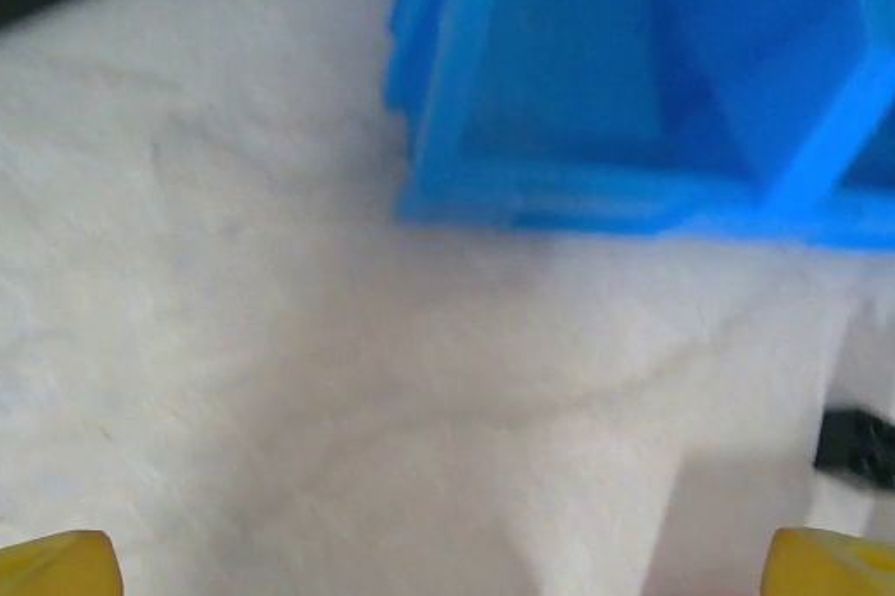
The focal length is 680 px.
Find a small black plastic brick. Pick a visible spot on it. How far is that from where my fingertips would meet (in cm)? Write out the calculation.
Where the fingertips would meet: pixel (439, 568), depth ≈ 9.3 cm
Small black plastic brick: pixel (864, 448), depth ≈ 29.6 cm
Ahead = object depth − fingertip depth = 29.6 − 9.3 = 20.3 cm
Right of the fingertips ≈ 18.9 cm
Down from the fingertips ≈ 2.5 cm
Distance = √(ahead² + right² + down²) = √(20.3² + 18.9² + 2.5²) = 27.8 cm
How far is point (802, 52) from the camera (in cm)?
24.8
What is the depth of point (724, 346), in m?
0.31
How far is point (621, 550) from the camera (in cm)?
27.8
